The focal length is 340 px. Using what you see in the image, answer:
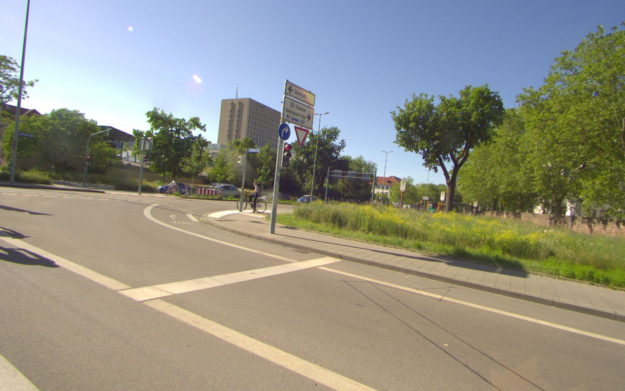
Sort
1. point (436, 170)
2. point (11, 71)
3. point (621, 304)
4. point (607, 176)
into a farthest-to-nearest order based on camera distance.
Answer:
point (11, 71) → point (607, 176) → point (436, 170) → point (621, 304)

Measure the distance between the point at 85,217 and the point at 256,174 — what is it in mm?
57824

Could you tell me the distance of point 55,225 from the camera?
357 inches

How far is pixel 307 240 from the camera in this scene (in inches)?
457

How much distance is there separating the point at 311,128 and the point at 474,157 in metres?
43.2

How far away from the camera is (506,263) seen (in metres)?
10.3

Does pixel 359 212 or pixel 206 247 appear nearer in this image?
pixel 206 247

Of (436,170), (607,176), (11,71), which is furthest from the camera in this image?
(11,71)

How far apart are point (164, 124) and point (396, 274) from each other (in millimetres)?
51467

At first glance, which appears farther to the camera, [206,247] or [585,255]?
[585,255]

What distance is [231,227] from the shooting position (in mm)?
12895

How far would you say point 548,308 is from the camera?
6863 mm

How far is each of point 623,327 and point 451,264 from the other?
13.5 feet

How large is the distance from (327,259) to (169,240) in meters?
4.32

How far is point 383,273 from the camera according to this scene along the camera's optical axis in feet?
27.5

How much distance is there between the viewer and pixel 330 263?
8.77 meters

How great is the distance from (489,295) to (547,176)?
4032 cm

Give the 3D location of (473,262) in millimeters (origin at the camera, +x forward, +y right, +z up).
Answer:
(10499, 4971, -1990)

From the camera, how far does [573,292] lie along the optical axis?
7.99 meters

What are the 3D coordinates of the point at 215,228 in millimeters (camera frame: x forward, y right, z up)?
(13169, -3753, -1223)

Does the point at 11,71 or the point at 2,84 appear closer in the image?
the point at 2,84

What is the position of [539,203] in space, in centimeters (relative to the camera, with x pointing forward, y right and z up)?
(5616, 3732, -137)

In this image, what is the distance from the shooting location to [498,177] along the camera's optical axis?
41127 millimetres
